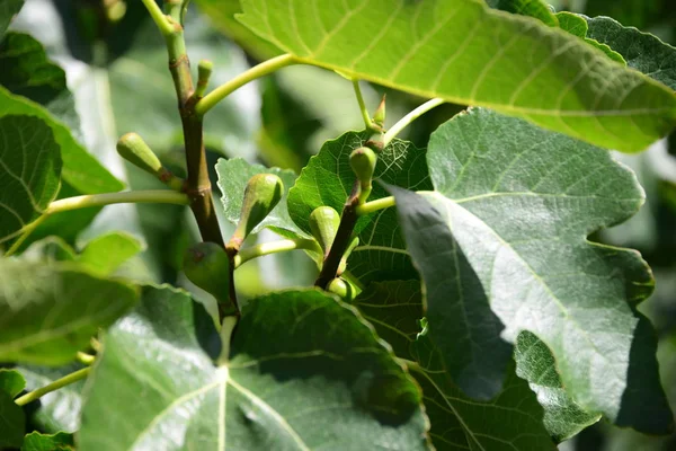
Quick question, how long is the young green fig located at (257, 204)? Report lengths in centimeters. 3.0cm
